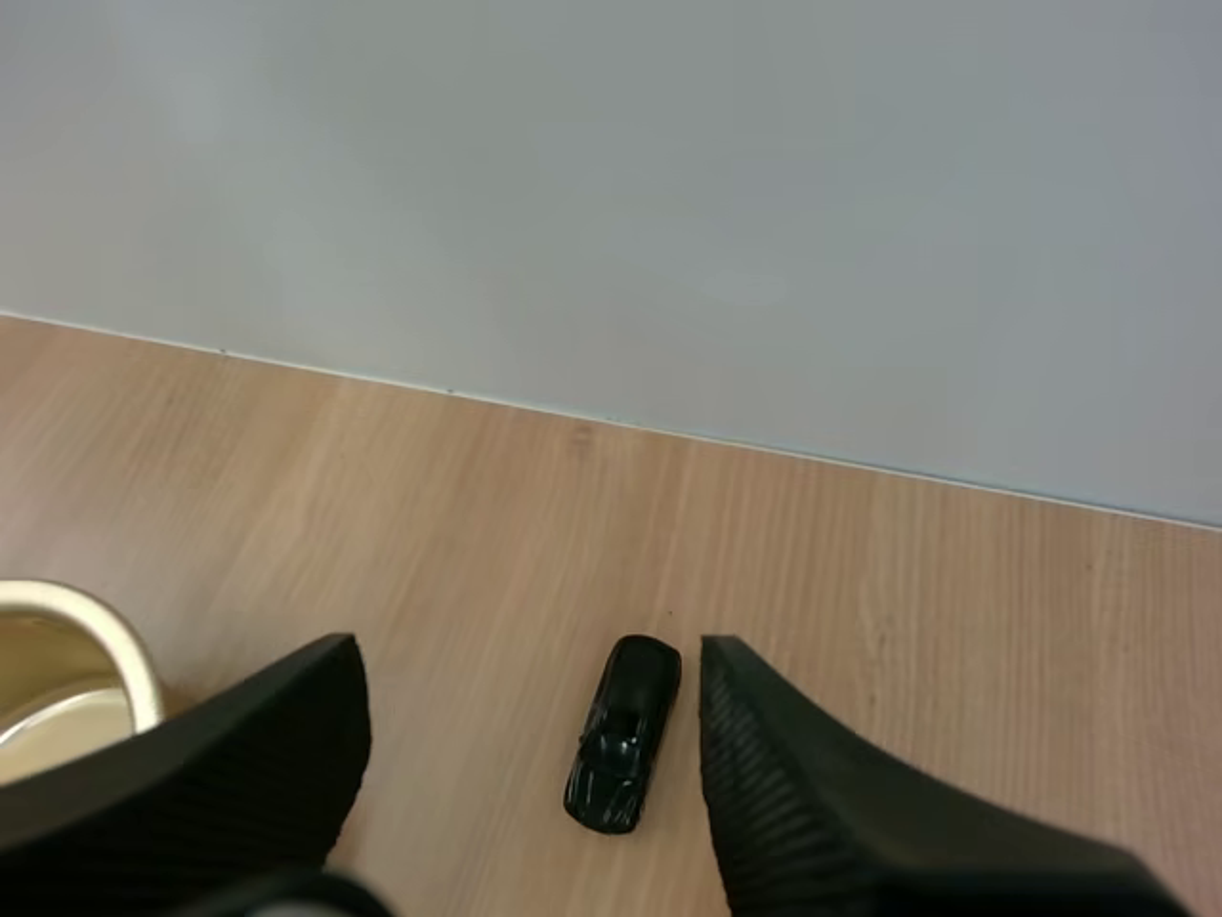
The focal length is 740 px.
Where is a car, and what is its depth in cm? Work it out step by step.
Location: (634, 698)
Opposite edges: (593, 830), (651, 638)
Size in the image = sqrt((651 - 593)**2 + (830 - 638)**2) = 201 px
Real size ~ 6.8 cm
Depth = focal length * real size / size in the image = 740 * 6.8 / 201 = 25.0 cm
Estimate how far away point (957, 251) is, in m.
0.21
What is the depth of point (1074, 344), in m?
0.22
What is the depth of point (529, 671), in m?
0.29
